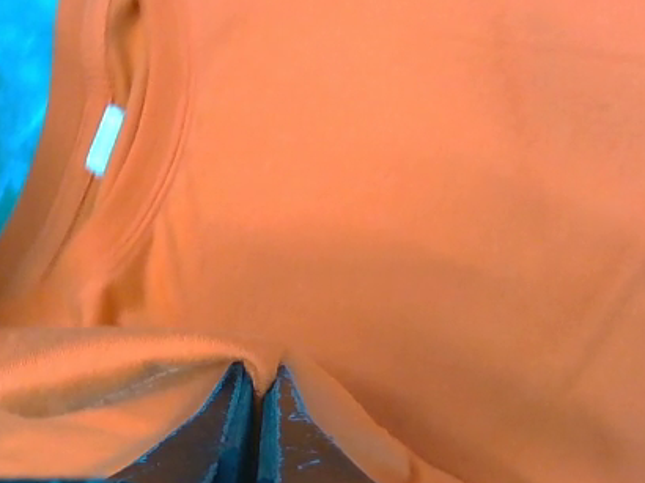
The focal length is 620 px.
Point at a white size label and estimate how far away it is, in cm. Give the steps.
Pixel: (104, 139)
Edges: (92, 174), (117, 106)
Apparent size = √((117 − 92)² + (174 − 106)²) = 72 px
True size ≈ 3.2 cm
Distance from the camera = focal length × true size / apparent size = 620 × 3.2 / 72 = 27.6 cm
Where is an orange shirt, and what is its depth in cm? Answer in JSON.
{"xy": [449, 161], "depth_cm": 26.3}
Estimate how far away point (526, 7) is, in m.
0.259
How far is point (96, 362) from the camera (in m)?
0.162
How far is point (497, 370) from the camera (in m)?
0.267
